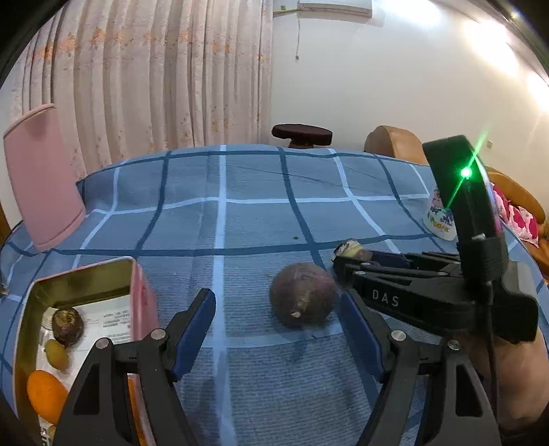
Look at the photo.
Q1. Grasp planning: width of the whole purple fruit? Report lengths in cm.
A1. 4.9 cm.

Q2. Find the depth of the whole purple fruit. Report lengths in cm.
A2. 13.5 cm.

